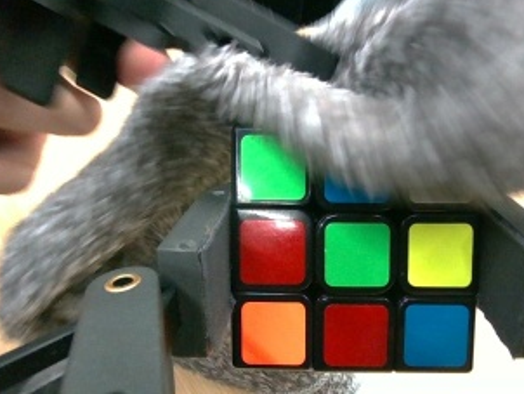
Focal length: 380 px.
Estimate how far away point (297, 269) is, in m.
0.086
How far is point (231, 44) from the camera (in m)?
0.100
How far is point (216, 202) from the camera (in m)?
0.085
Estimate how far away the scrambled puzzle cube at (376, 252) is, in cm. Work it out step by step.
Real span ≈ 5.5 cm
Edge pixels: (233, 248), (476, 255)
Apparent span = sqrt((476 - 233)^2 + (255 - 248)^2) = 243 px
Depth = focal length * real span / apparent span = 380 * 5.5 / 243 = 8.6 cm
